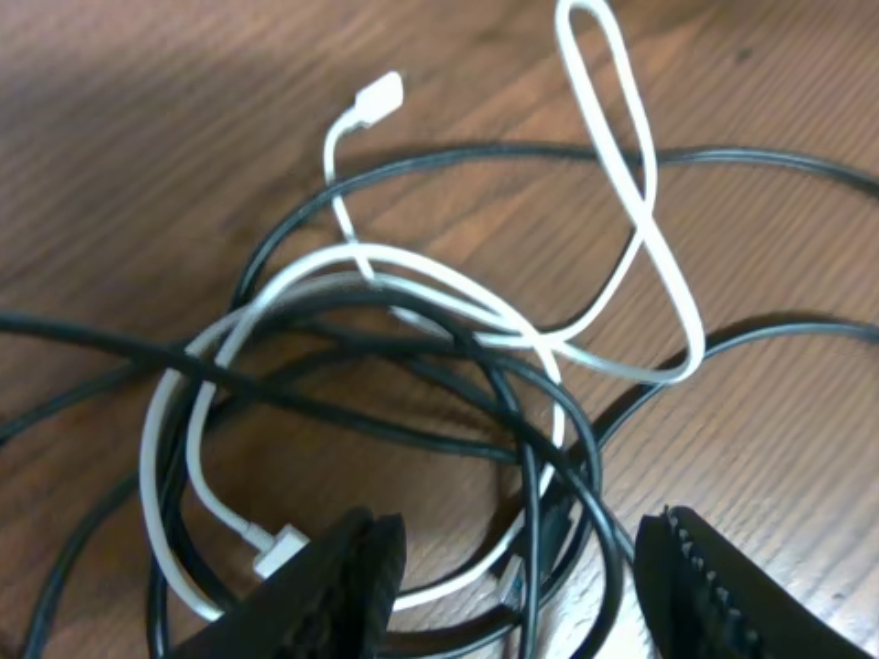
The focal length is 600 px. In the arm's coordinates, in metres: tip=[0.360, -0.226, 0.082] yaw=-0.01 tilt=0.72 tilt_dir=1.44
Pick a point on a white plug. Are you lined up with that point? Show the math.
White plug: pixel (381, 97)
Spot straight below the gripper: (487, 514)
Gap right in the picture ≈ -0.039 m
Gap up in the picture ≈ 0.133 m
Picture right, in the arm's axes = (cos(yaw), sin(yaw)) = (cos(-0.01), sin(-0.01)) = (1.000, -0.010)
Picture up, in the arm's axes = (-sin(yaw), cos(yaw)) = (0.010, 1.000)
Move = gap right × picture right + gap up × picture up = -0.039 × (1.000, -0.010) + 0.133 × (0.010, 1.000) = (-0.038, 0.133) m
New position = tip + move = (0.360, -0.226) + (-0.038, 0.133) = (0.322, -0.093) m
Length of the move = √((-0.038)² + 0.133²) = 0.138 m
Lined up (within 0.02 m)? 0.138 ≥ 0.02, so no
